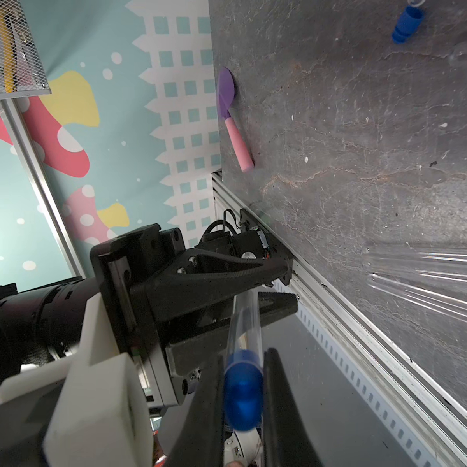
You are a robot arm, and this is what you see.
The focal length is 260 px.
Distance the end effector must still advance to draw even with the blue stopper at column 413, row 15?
Roughly 18.4 centimeters
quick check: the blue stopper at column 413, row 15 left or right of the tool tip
Right
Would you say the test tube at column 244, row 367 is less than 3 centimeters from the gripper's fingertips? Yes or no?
Yes
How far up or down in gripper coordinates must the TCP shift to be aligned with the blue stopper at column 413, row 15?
Up 13.3 centimeters
